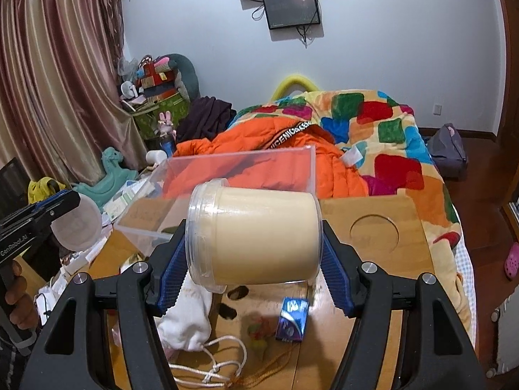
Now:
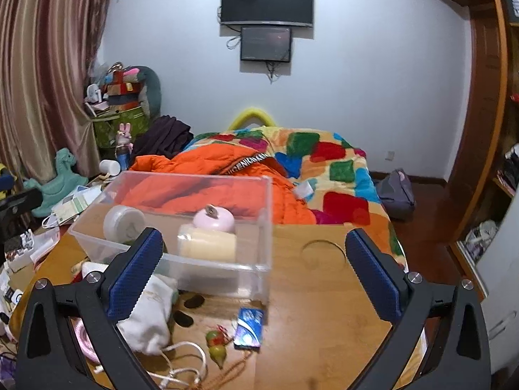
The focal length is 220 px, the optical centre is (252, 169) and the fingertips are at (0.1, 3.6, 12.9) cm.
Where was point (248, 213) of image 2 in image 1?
[293, 189]
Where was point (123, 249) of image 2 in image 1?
[167, 238]
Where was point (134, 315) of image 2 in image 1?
[172, 314]
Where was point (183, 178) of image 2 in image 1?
[224, 159]
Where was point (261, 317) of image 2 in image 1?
[306, 307]
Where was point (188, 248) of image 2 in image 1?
[229, 236]
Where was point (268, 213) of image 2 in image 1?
[313, 186]
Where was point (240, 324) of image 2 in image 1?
[282, 316]
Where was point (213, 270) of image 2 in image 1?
[255, 257]
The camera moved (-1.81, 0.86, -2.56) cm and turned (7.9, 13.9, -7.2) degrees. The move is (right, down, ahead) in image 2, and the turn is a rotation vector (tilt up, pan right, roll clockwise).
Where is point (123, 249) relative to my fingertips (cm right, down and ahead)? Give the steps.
Same point in image 1: (167, 238)
Lens distortion: too large to triangulate
Depth by eye ~ 19.1 cm
Right of the camera ~ -13.5 cm
Down from the camera ~ 8.4 cm
From the fingertips = (right, down, depth) - fingertips = (-13.5, 8.4, 19.1) - (0.1, 3.6, 12.9) = (-13.6, 4.8, 6.2) cm
Between the fingers? no
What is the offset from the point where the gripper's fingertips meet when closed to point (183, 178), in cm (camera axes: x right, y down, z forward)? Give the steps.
Same point in image 1: (224, 159)
Lens distortion: too large to triangulate
Depth by eye ~ 32.9 cm
Right of the camera ~ -10.7 cm
Down from the camera ~ 1.4 cm
From the fingertips = (right, down, depth) - fingertips = (-10.7, 1.4, 32.9) - (0.1, 3.6, 12.9) = (-10.8, -2.2, 20.0) cm
Between the fingers? no
